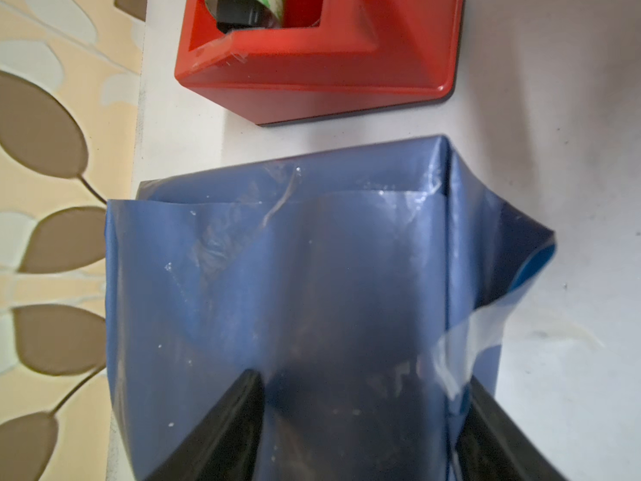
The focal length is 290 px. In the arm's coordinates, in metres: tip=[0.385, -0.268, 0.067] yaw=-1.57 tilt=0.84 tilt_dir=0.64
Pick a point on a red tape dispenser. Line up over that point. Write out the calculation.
Red tape dispenser: pixel (325, 52)
Spot straight below the gripper: (421, 348)
Gap right in the picture ~ -0.018 m
Gap up in the picture ~ 0.125 m
Picture right, in the arm's axes = (cos(yaw), sin(yaw)) = (cos(-1.57), sin(-1.57)) = (0.001, -1.000)
Picture up, in the arm's axes = (-sin(yaw), cos(yaw)) = (1.000, 0.001)
Move = gap right * picture right + gap up * picture up = -0.018 * (0.001, -1.000) + 0.125 * (1.000, 0.001) = (0.125, 0.018) m
New position = tip + move = (0.385, -0.268) + (0.125, 0.018) = (0.510, -0.250) m
Distance to move = sqrt(0.125**2 + 0.018**2) = 0.126 m
Lined up to begin with (within 0.02 m)? 0.126 >= 0.02, so no
